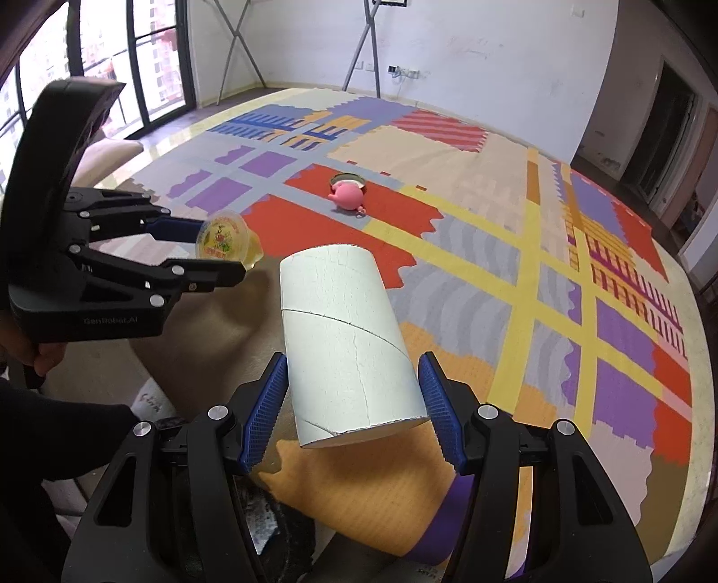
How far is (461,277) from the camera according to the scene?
23.6 cm

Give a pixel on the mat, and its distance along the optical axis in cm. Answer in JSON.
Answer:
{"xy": [516, 251], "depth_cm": 26.5}

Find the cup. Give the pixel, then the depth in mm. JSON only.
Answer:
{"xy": [229, 245], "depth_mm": 163}

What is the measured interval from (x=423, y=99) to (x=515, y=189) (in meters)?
2.129

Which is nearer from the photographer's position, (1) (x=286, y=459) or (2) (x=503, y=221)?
(1) (x=286, y=459)

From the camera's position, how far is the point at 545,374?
0.181 meters

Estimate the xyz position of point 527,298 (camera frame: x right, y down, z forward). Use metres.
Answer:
(0.161, 0.005, 0.226)

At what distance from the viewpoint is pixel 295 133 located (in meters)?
0.406

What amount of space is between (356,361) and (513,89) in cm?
235.2

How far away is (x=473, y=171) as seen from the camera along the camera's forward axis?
0.368 metres

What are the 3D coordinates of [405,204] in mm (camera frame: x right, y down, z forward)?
(53, -99, 295)

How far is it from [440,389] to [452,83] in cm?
241.2

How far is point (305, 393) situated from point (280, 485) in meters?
0.091

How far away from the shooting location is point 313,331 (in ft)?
0.374

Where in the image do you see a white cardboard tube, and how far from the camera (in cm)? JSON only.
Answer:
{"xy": [348, 350], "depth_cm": 10.7}

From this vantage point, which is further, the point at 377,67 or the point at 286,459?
the point at 377,67

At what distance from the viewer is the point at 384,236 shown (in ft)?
0.852

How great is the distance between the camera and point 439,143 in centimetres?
42.2

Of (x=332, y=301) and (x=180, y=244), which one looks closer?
(x=332, y=301)

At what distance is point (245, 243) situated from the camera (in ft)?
0.531
